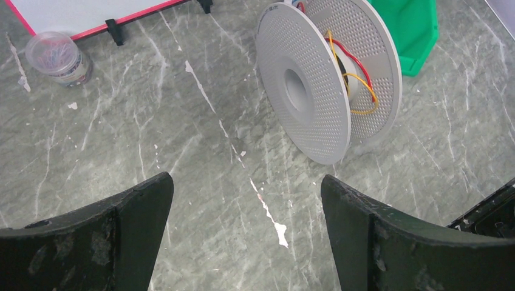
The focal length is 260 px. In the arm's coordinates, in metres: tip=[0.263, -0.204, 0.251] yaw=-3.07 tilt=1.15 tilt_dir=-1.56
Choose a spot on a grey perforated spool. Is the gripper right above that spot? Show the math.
Grey perforated spool: pixel (306, 84)
Going straight down, the gripper lands at: (230, 201)
Error right in the picture ≈ 0.074 m
Error up in the picture ≈ 0.119 m
Picture right, in the arm's axes = (cos(yaw), sin(yaw)) = (cos(-3.07), sin(-3.07)) = (-0.997, -0.072)
Picture up, in the arm's axes = (-sin(yaw), cos(yaw)) = (0.072, -0.997)
Move = error right · picture right + error up · picture up = 0.074 · (-0.997, -0.072) + 0.119 · (0.072, -0.997) = (-0.065, -0.124) m
New position = tip + move = (0.263, -0.204) + (-0.065, -0.124) = (0.198, -0.328) m
Distance to move = √((-0.065)² + (-0.124)²) = 0.140 m
Lined up (within 0.02 m)? 0.140 ≥ 0.02, so no
